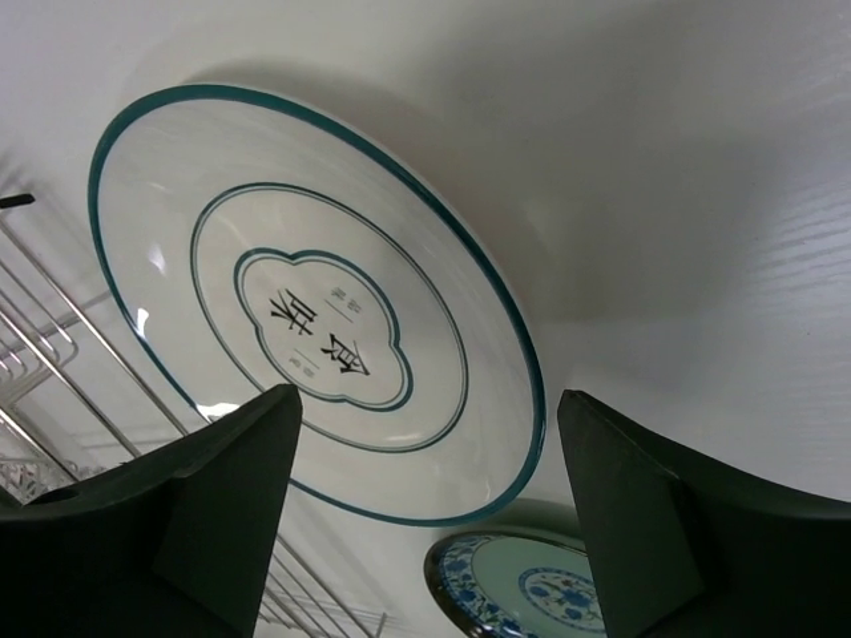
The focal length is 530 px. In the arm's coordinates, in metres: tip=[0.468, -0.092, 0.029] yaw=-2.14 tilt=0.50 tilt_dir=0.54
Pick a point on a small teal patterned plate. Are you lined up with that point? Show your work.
Small teal patterned plate: at (500, 584)
Going straight down, the gripper lands at: (479, 321)
Error right in the image ~ 0.020 m
Error up in the image ~ -0.170 m
Image right, in the arm's axes = (cos(yaw), sin(yaw)) = (cos(-2.14), sin(-2.14)) = (-0.539, -0.842)
Image up, in the arm's axes = (-sin(yaw), cos(yaw)) = (0.842, -0.539)
Move = error right * image right + error up * image up = 0.020 * (-0.539, -0.842) + (-0.170) * (0.842, -0.539) = (-0.154, 0.075) m
New position = tip + move = (0.468, -0.092) + (-0.154, 0.075) = (0.314, -0.017) m
Length of the move = sqrt((-0.154)**2 + 0.075**2) = 0.171 m
Lined up (within 0.02 m)? 0.171 >= 0.02, so no
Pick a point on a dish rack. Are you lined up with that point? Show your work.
Dish rack: at (36, 352)
Going straight down, the gripper lands at: (479, 321)
Error right in the image ~ -0.340 m
Error up in the image ~ -0.135 m
Image right, in the arm's axes = (cos(yaw), sin(yaw)) = (cos(-2.14), sin(-2.14)) = (-0.539, -0.842)
Image up, in the arm's axes = (-sin(yaw), cos(yaw)) = (0.842, -0.539)
Move = error right * image right + error up * image up = -0.340 * (-0.539, -0.842) + (-0.135) * (0.842, -0.539) = (0.070, 0.359) m
New position = tip + move = (0.468, -0.092) + (0.070, 0.359) = (0.538, 0.267) m
Length of the move = sqrt(0.070**2 + 0.359**2) = 0.366 m
Lined up (within 0.02 m)? 0.366 >= 0.02, so no
